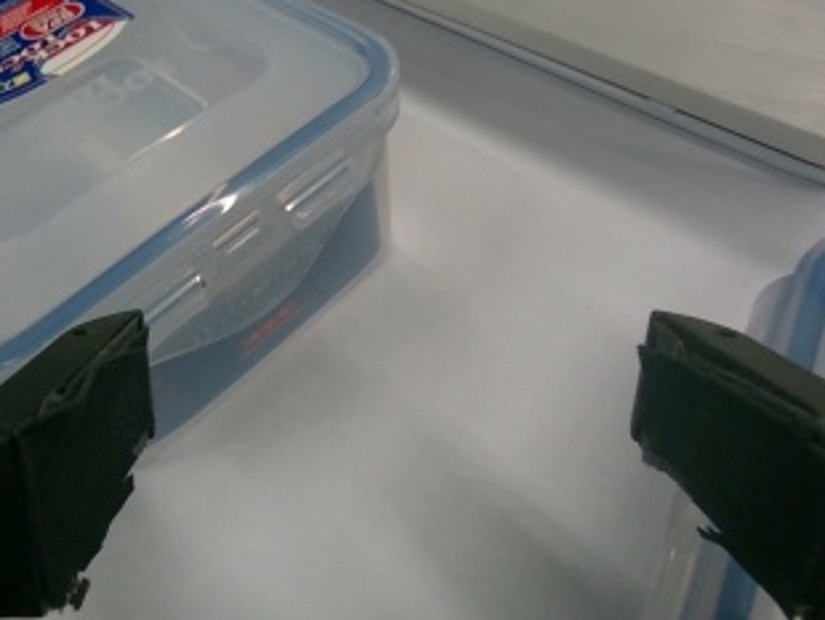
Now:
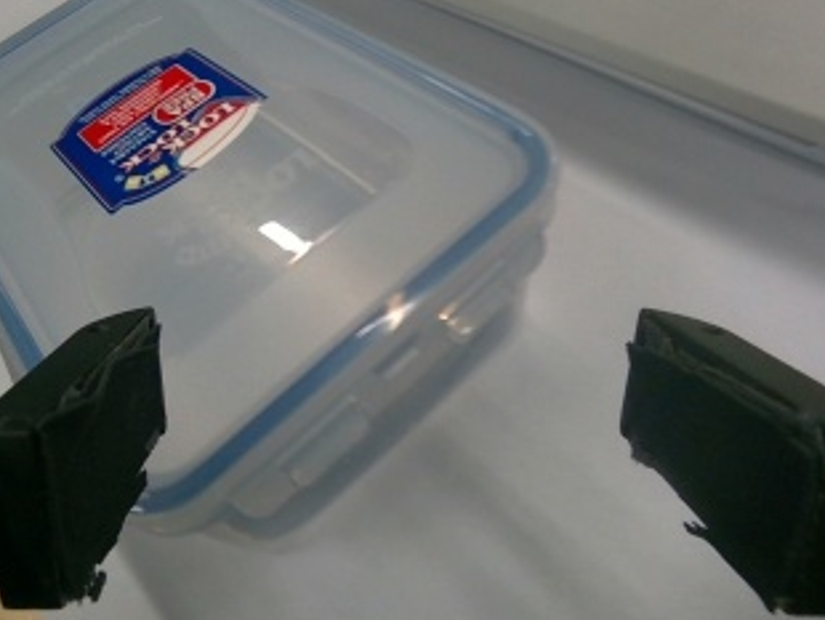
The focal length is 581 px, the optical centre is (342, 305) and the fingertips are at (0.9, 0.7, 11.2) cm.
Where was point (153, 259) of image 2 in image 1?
[5, 153]
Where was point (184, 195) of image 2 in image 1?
[42, 100]
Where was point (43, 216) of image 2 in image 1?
out of view
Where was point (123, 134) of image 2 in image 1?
out of view
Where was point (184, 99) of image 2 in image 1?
[53, 18]
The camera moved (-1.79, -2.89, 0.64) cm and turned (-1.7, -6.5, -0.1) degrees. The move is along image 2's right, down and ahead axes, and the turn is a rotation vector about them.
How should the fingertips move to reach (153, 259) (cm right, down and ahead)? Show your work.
Match in image 1: (5, 153)
Lens distortion: small
Without the rotation = (5, 153) rotated by (1.7, 6.5, 0.1) degrees = (86, 143)
Disparity in y = 143 − 259 = -116 px
Pixels from centre = 143 − 305 = -162 px
Depth = (focal length × move down − pixels from centre × move ahead) / disparity = (581 × (-2.89) − (-162) × 0.64) / (-116) = (-1679.09 − (-103.68)) / (-116) = -1575.41 / (-116) = 13.6 cm
Right of the camera = (x − centre x) × depth / focal length = (153 − 342) × 13.6 / 581 = -4.4 cm
Down from the camera = (y − centre y) × depth / focal length = (259 − 305) × 13.6 / 581 = -1.1 cm
Offset = (right, down, depth) − fingertips = (-4.4, -1.1, 13.6) − (0.9, 0.7, 11.2) = (-5.3, -1.8, 2.4) cm
If I closed now, would that point be between the fingertips? no
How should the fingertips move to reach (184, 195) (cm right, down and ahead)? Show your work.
Match in image 1: (42, 100)
Lens distortion: small
Without the rotation = (42, 100) rotated by (1.7, 6.5, 0.1) degrees = (119, 91)
Disparity in y = 91 − 195 = -104 px
Pixels from centre = 91 − 305 = -214 px
Depth = (focal length × move down − pixels from centre × move ahead) / disparity = (581 × (-2.89) − (-214) × 0.64) / (-104) = (-1679.09 − (-136.96)) / (-104) = -1542.13 / (-104) = 14.8 cm
Right of the camera = (x − centre x) × depth / focal length = (184 − 342) × 14.8 / 581 = -4.0 cm
Down from the camera = (y − centre y) × depth / focal length = (195 − 305) × 14.8 / 581 = -2.8 cm
Offset = (right, down, depth) − fingertips = (-4.0, -2.8, 14.8) − (0.9, 0.7, 11.2) = (-4.9, -3.5, 3.6) cm
If I closed now, would that point be between the fingertips? no
